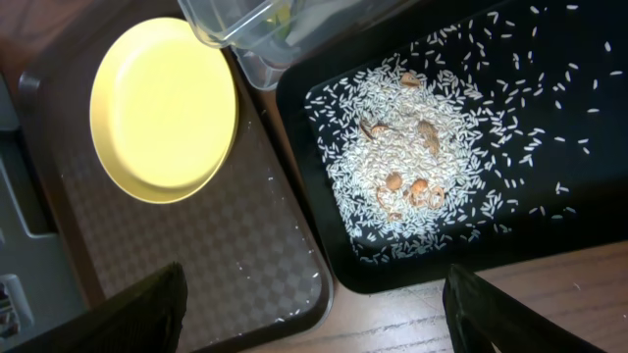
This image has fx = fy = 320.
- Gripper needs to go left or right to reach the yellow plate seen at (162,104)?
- Left
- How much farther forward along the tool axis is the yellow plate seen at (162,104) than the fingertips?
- 27 centimeters
